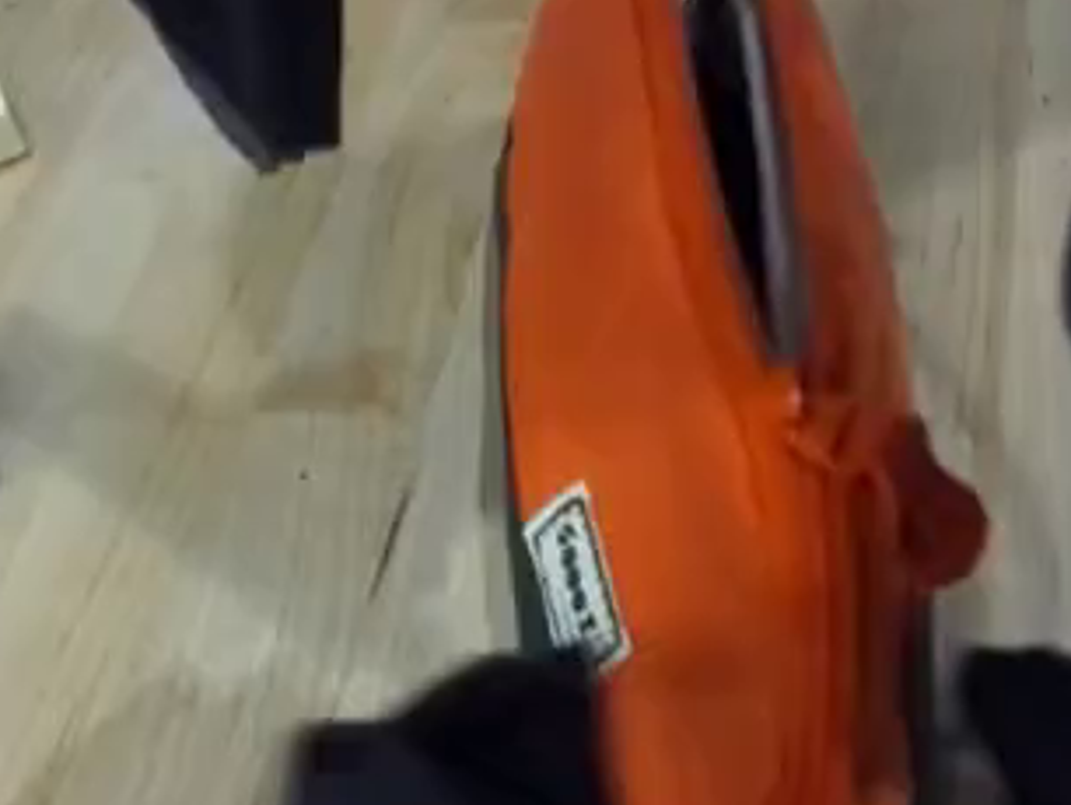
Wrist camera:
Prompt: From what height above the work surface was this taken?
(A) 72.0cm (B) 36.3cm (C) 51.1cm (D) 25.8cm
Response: (D)

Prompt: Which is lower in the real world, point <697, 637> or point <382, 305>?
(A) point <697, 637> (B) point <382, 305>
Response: (B)

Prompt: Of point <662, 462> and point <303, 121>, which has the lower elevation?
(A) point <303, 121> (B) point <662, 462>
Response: (B)

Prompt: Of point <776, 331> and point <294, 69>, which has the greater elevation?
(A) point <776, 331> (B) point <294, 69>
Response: (B)

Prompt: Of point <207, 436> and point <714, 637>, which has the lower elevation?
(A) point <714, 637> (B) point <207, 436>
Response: (B)

